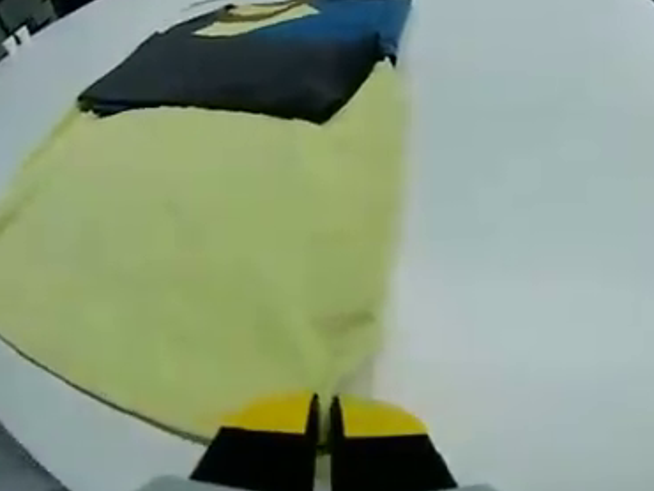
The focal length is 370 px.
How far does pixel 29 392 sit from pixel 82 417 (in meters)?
0.049

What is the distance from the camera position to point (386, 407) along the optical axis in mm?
100

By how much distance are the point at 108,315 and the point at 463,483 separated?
0.169 metres

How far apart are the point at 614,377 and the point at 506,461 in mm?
54

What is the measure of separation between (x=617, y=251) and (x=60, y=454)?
277 mm

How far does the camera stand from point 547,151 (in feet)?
0.569

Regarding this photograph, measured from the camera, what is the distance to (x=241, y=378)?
13.2cm

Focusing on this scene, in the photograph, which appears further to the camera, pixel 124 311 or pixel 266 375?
pixel 124 311

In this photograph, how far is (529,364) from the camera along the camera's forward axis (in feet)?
0.388

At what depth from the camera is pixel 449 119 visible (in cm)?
20.1

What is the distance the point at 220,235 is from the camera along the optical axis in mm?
171

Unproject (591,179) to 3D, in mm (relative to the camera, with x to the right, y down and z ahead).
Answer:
(139, -32, 157)

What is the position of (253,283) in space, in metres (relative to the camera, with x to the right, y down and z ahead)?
(-0.031, 0.016, 0.153)

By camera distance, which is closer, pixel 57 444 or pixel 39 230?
pixel 57 444

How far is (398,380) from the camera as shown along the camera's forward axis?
12.6cm

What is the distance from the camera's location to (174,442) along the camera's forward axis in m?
0.125

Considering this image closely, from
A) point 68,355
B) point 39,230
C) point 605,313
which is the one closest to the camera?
point 605,313

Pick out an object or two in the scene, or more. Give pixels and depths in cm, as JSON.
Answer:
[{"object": "white table", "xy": [585, 225], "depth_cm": 14.4}, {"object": "yellow cloth garment", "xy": [205, 260], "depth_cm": 16.5}]
